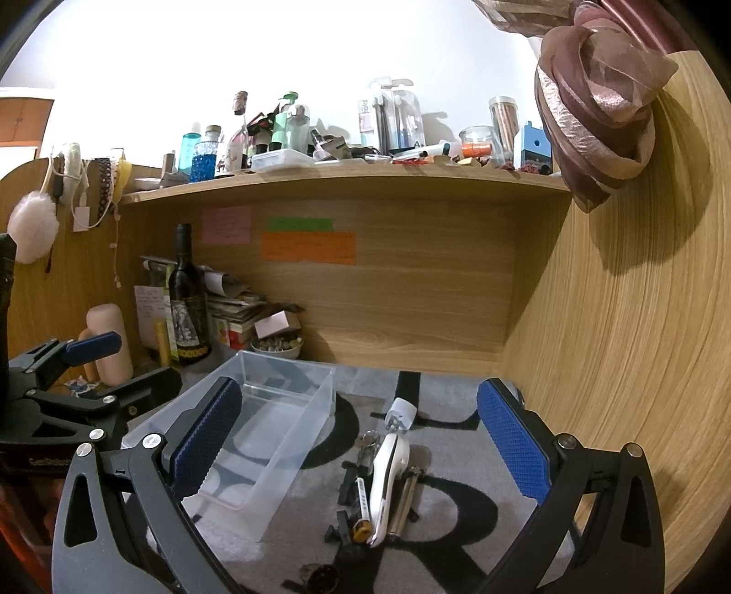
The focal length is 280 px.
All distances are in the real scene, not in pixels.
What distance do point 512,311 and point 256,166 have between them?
1.623ft

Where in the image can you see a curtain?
(593, 105)

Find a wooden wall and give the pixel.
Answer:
(640,342)

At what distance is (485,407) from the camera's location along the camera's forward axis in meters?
0.101

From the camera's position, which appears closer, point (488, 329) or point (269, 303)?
point (488, 329)

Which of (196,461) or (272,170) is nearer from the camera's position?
(196,461)

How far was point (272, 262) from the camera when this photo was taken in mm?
584

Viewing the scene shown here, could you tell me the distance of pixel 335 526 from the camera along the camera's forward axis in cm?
21.2

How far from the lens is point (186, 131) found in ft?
1.436

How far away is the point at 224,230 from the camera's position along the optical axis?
589 mm

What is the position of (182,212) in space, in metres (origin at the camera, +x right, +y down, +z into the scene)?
(-0.458, -0.235, 0.601)

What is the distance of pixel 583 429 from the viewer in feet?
0.665

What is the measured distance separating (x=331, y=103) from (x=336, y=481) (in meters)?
0.667

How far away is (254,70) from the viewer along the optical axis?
497 millimetres

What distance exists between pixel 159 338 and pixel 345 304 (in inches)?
16.02

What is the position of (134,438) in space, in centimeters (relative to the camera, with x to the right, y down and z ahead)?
(-23.0, 13.8, 19.5)

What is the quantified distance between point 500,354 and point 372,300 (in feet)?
0.952

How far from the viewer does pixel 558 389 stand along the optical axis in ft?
0.905

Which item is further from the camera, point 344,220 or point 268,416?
point 344,220

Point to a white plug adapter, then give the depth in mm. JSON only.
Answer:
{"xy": [400, 413], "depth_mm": 364}

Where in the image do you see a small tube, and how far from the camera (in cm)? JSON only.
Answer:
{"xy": [360, 507], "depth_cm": 22.1}
